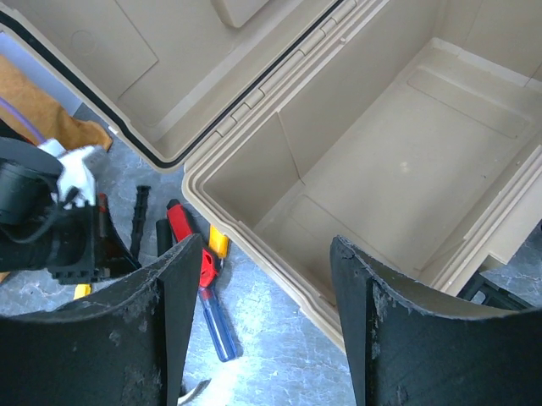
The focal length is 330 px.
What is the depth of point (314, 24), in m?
0.328
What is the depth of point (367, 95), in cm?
45.0
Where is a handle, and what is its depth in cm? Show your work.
Location: (226, 351)
Edges: (203, 287), (229, 360)
Span in the image = √((229 − 203)² + (360 − 287)²) = 77 px
True span ≈ 9.2 cm
Depth = focal length × true span / span in the image = 330 × 9.2 / 77 = 39.4 cm
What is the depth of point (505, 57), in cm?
44.3
